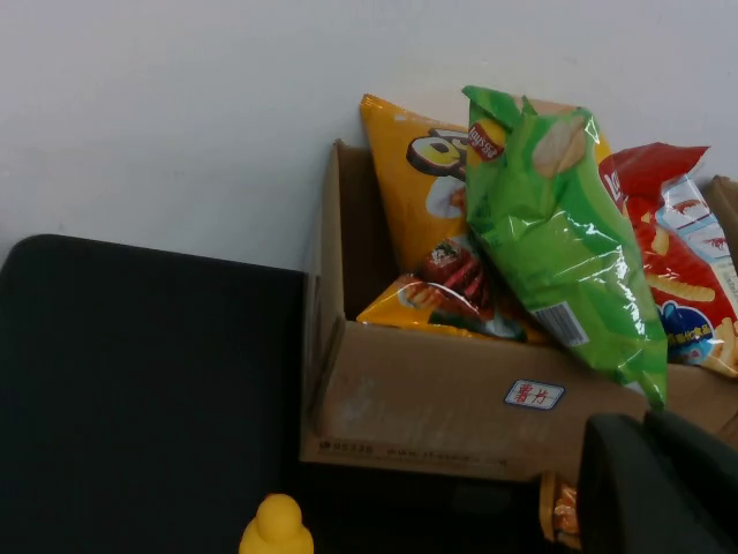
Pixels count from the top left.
depth at point (93, 79)	55.2cm.
est. distance point (163, 514) to point (343, 178)	29.7cm.
point (273, 533) z distance from camera	44.4cm.
range to point (280, 367)	59.3cm.
range point (310, 458) to point (93, 79)	34.1cm.
camera proximity point (367, 120) vs point (163, 514)	Point (163, 514).
point (310, 458) depth estimate	52.4cm.
